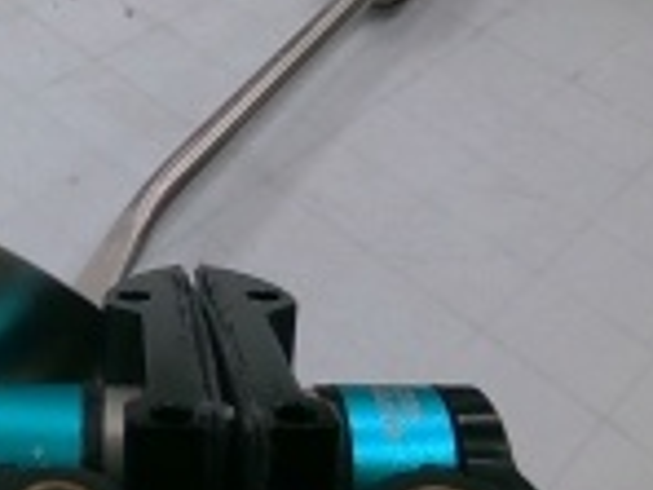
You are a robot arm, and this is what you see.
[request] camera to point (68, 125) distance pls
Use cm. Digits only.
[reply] 18.6
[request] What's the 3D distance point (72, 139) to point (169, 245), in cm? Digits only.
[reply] 3.3
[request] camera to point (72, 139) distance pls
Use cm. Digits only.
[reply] 18.4
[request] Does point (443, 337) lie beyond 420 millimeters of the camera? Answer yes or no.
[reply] No
